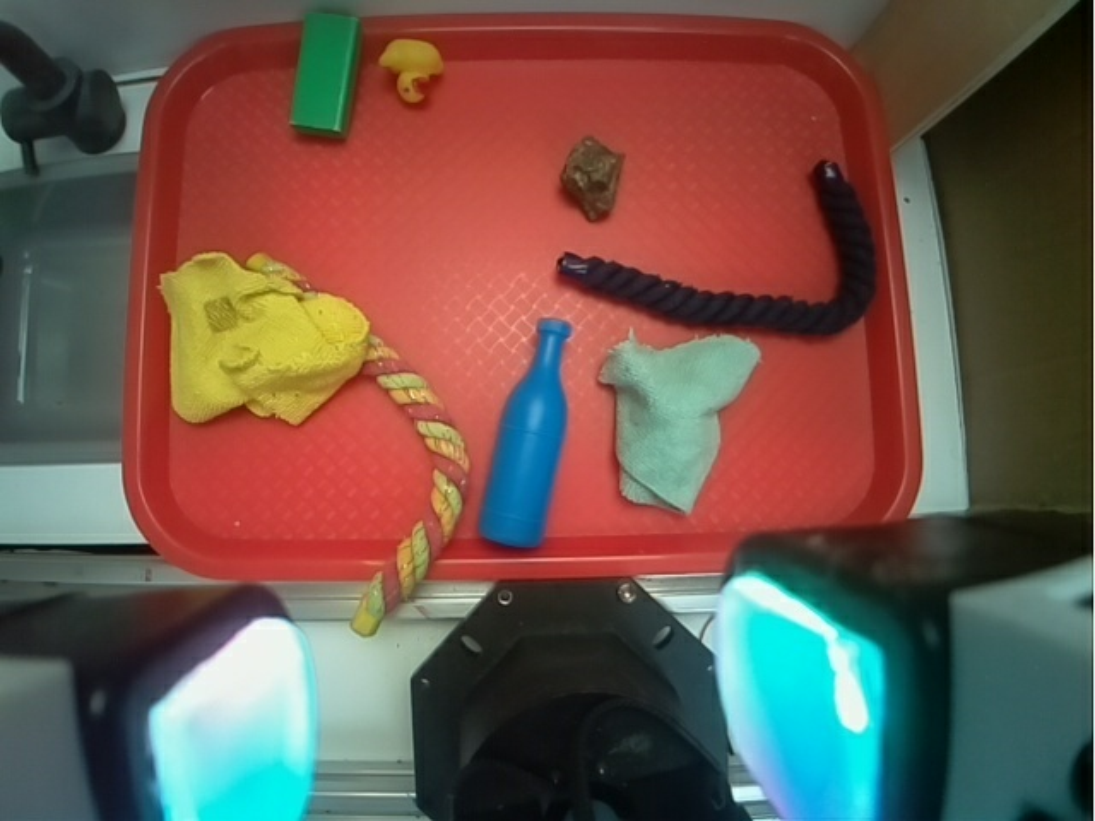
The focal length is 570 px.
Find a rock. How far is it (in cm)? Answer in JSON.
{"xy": [594, 177], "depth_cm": 30.0}
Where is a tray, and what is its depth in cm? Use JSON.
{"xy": [464, 190], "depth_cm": 31.4}
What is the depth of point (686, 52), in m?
0.32
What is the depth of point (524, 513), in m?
0.27
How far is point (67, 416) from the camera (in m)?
0.31
